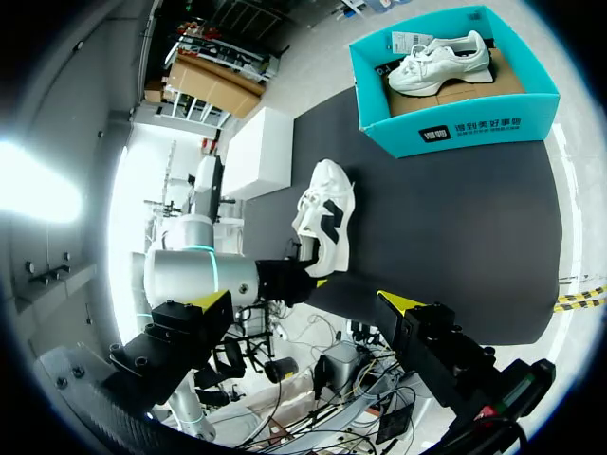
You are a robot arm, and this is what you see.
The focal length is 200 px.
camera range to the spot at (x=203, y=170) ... 168 cm.
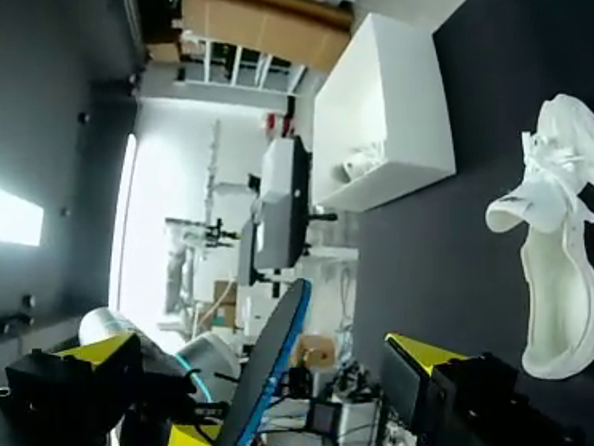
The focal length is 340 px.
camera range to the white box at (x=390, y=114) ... 50 cm.
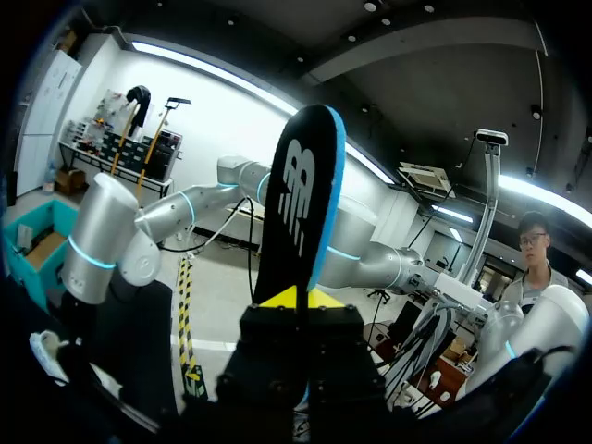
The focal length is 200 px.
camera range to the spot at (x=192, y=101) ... 230 cm.
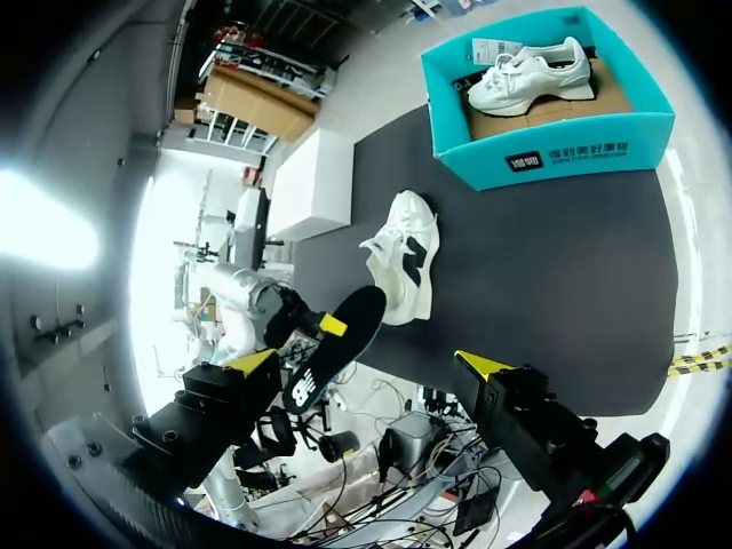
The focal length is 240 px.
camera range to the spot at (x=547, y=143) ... 22 cm.
